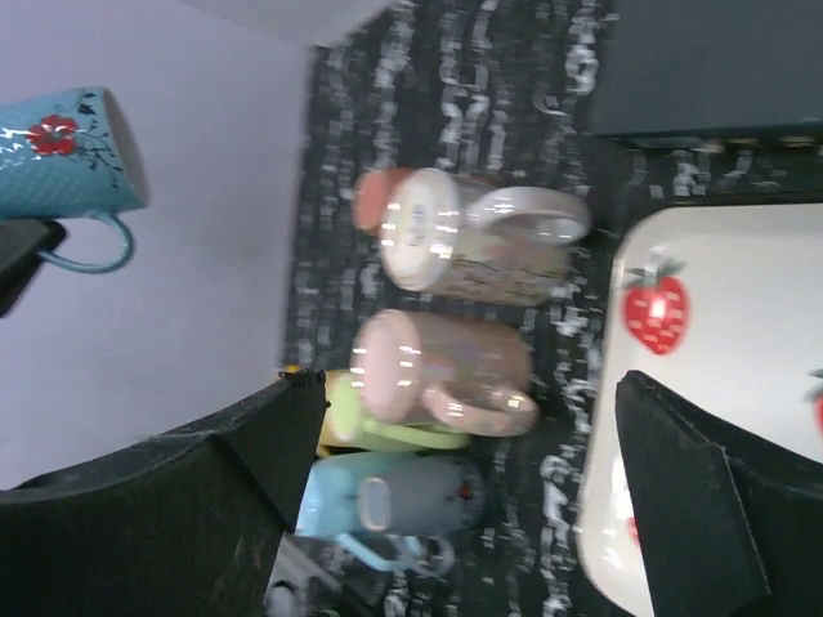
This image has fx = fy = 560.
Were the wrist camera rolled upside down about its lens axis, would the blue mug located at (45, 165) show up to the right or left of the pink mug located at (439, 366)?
right

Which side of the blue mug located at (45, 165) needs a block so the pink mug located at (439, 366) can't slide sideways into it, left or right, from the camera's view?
right

